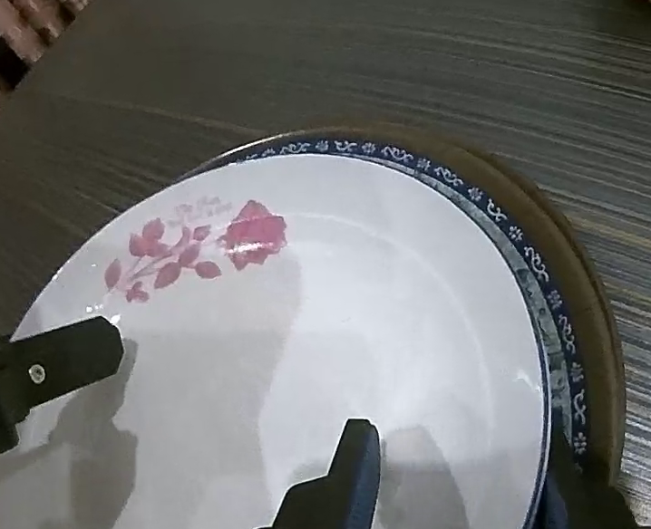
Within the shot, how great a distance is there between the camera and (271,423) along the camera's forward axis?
0.162m

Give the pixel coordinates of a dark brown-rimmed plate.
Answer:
(601, 332)

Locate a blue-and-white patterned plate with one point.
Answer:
[547, 305]

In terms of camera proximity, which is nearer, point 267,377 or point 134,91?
point 267,377

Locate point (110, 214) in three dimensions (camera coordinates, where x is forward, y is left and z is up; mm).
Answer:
(264, 108, 25)

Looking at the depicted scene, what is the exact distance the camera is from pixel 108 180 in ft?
0.915

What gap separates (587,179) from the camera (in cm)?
17.0

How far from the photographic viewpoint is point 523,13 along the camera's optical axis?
0.223 metres

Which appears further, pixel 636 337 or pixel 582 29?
pixel 582 29

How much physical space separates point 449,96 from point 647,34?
0.091 metres

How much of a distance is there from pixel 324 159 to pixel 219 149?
101 mm

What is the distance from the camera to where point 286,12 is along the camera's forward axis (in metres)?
0.292

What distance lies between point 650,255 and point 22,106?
44.1cm

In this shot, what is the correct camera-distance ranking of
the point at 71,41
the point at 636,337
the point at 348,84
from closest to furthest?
the point at 636,337 < the point at 348,84 < the point at 71,41

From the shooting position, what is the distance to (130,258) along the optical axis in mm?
191

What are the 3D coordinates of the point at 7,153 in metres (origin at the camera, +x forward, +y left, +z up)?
(0.360, 0.239, 0.082)

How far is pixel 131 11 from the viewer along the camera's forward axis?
38.7cm

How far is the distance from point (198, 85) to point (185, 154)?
51mm

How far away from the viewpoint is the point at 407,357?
14.0cm
